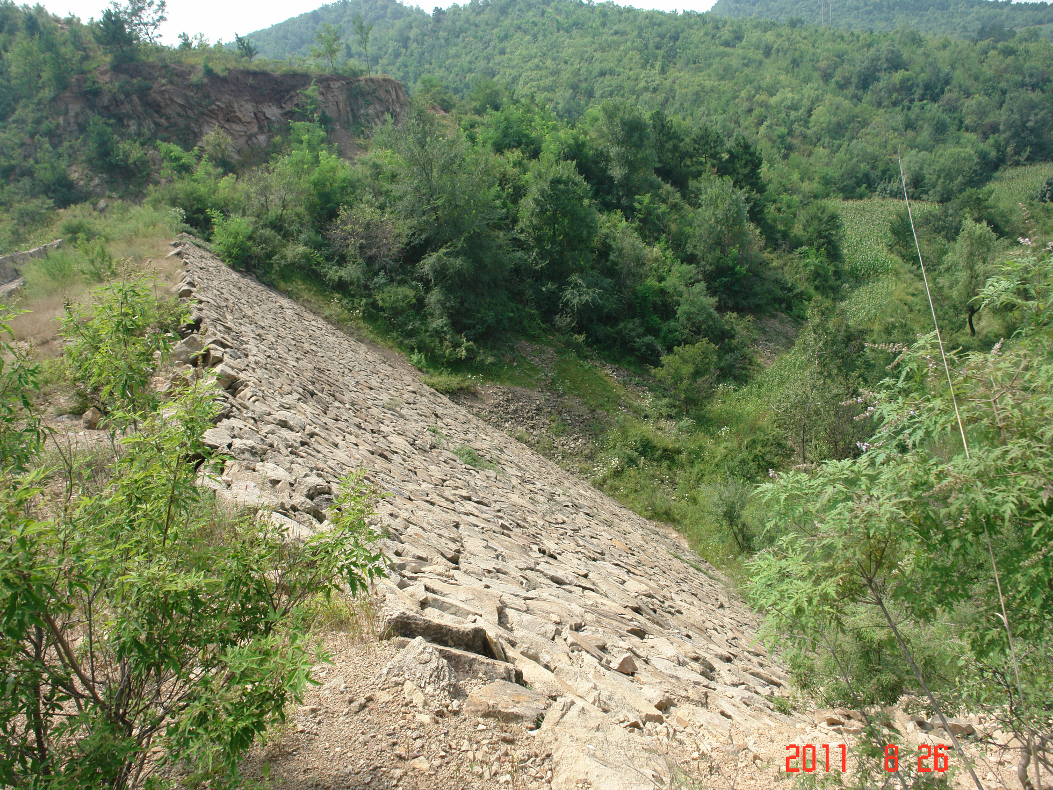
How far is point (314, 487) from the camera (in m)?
5.375
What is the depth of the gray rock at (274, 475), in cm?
533.6
